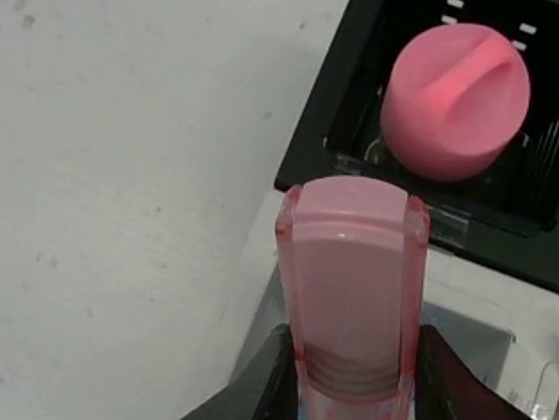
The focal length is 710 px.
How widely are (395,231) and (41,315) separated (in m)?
0.263

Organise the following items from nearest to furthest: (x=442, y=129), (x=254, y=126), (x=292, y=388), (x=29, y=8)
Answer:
(x=292, y=388), (x=442, y=129), (x=254, y=126), (x=29, y=8)

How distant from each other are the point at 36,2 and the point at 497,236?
0.930 feet

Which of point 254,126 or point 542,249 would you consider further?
point 254,126

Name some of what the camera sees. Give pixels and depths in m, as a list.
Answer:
- pink marker [354, 322]: 0.131 m

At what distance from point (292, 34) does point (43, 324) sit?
0.618 ft

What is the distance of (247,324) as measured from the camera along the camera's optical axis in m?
0.206

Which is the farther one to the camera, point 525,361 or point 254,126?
point 254,126

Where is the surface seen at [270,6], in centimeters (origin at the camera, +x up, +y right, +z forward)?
(10.6, -0.4, 37.6)

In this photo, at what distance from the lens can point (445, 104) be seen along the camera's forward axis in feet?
0.627

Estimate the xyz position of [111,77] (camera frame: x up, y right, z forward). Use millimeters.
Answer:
(66, -84, 371)

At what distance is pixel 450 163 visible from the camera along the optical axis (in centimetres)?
20.5

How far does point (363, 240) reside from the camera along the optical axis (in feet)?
0.388

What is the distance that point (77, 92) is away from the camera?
37.0cm

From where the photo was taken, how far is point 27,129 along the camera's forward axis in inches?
14.43

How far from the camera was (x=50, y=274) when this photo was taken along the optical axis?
347 mm

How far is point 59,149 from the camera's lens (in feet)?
1.190

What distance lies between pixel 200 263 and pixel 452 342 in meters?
0.158
